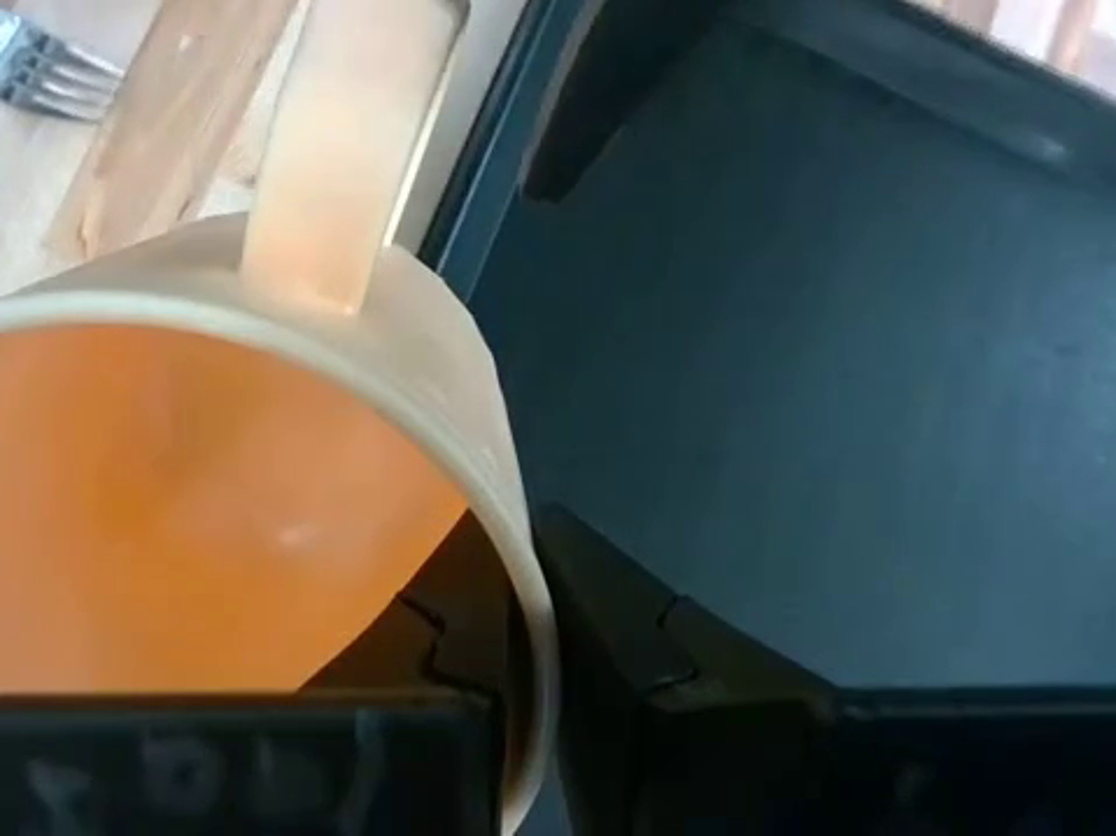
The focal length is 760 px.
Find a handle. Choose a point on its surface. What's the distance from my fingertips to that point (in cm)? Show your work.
Where the fingertips would meet: pixel (536, 546), depth ≈ 10.9 cm
Handle: pixel (332, 173), depth ≈ 6.9 cm
Forward = object depth - fingertip depth = 6.9 - 10.9 = -4.0 cm
Right of the fingertips ≈ -2.2 cm
Down from the fingertips ≈ -4.1 cm
Total distance = sqrt(forward^2 + right^2 + down^2) = sqrt((-4.0)^2 + (-2.2)^2 + (-4.1)^2) = 6.1 cm
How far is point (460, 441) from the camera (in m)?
0.069
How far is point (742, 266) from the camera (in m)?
0.288
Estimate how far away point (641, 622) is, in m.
0.070
